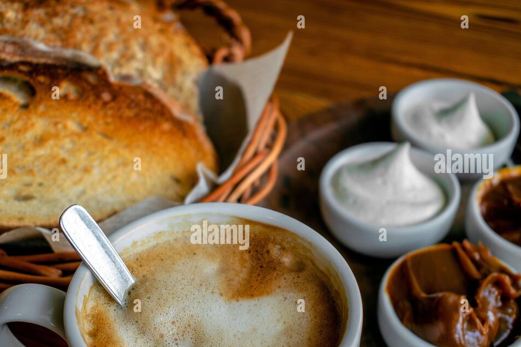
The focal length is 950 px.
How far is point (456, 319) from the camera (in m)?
0.378
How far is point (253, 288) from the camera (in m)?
0.321
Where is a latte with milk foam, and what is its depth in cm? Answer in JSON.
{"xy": [217, 316], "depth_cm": 31.3}
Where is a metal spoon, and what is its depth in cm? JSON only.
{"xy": [96, 252], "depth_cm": 31.4}
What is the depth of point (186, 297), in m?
0.318
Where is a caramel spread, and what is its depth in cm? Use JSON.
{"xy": [458, 297], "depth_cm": 38.2}
